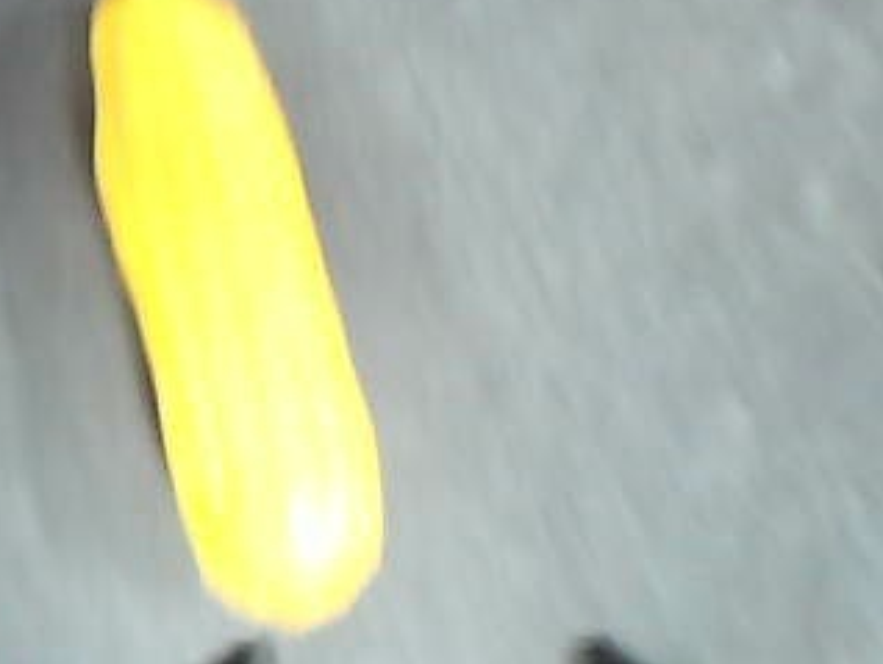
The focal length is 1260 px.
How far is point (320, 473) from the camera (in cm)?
26.0
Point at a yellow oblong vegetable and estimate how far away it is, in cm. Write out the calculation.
Location: (267, 426)
Opposite edges: (136, 315), (324, 265)
Apparent span = √((324 - 136)² + (315 - 265)²) = 195 px
Physical span ≈ 4.1 cm
Distance from the camera = focal length × physical span / apparent span = 1260 × 4.1 / 195 = 26.5 cm
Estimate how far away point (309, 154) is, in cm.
30.2
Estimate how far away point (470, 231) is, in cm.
31.1
